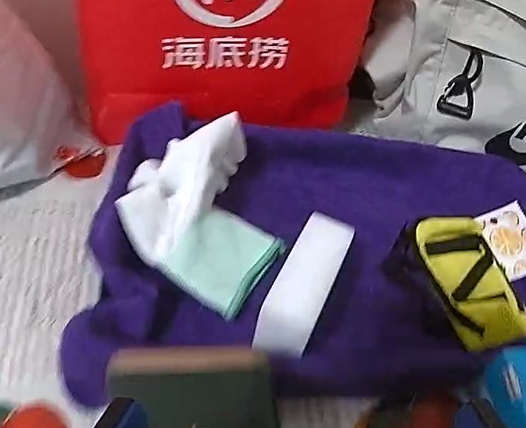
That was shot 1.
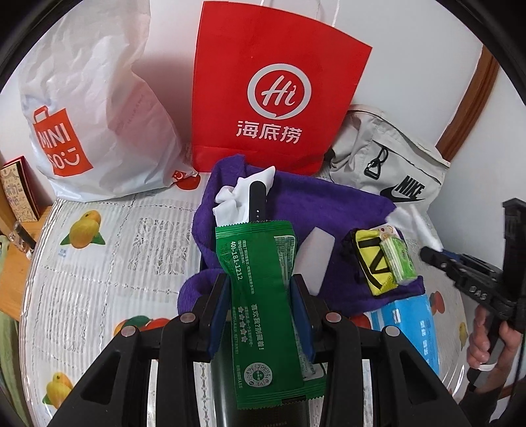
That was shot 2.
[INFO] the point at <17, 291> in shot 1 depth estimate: 0.296 m
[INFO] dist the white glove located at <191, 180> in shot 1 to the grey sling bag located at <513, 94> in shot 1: 0.287 m
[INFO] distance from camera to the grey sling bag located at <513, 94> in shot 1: 0.378 m
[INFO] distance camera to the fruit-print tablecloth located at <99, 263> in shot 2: 0.196 m
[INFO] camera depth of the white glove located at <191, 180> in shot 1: 0.312 m
